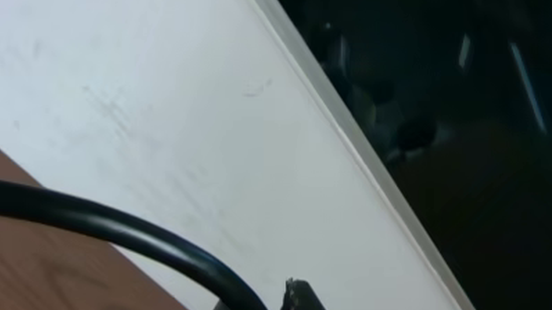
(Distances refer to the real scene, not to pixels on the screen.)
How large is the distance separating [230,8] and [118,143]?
0.22 m

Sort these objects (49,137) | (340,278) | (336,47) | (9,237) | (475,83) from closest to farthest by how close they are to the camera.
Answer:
(9,237)
(49,137)
(336,47)
(475,83)
(340,278)

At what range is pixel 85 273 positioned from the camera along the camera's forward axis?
563 mm

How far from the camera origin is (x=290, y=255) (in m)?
0.69

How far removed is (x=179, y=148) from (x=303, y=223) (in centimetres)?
21.3

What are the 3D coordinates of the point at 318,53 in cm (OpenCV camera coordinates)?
(5.7, -13.9, 61.4)

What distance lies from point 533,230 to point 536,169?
0.445 feet

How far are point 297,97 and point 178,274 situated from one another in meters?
0.33

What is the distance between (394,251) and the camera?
709mm

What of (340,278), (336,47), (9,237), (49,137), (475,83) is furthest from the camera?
(340,278)

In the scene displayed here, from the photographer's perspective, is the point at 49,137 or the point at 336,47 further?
the point at 336,47

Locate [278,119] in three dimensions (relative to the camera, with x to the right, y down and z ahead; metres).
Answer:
(0.002, -0.045, 0.571)

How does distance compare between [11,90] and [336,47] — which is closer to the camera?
[11,90]

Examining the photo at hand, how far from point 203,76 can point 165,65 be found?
45mm

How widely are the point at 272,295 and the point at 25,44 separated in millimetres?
501

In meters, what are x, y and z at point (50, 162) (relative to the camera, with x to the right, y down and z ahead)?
(-0.286, 0.009, 0.563)

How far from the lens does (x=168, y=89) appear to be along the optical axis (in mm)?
533

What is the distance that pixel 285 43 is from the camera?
1.734 ft

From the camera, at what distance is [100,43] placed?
1.630ft

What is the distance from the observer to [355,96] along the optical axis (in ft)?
2.14

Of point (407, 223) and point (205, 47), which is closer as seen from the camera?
point (205, 47)

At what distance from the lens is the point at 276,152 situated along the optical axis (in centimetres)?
59.5

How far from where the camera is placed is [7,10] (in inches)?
18.42
